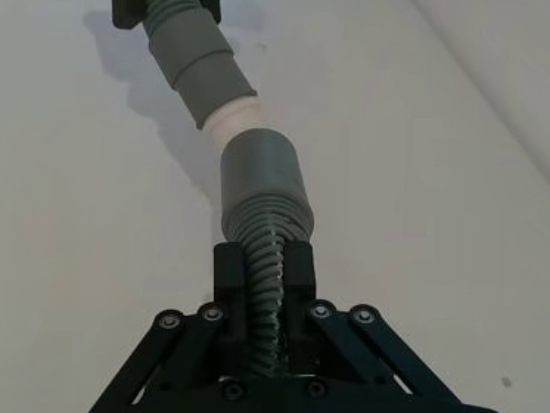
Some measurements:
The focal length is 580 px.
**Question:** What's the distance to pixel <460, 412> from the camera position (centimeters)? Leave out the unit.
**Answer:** 11.7

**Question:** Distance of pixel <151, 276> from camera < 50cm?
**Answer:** yes

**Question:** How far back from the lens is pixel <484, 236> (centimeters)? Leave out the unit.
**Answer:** 42.5

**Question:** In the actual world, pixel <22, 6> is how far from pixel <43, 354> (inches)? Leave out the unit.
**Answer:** 8.8

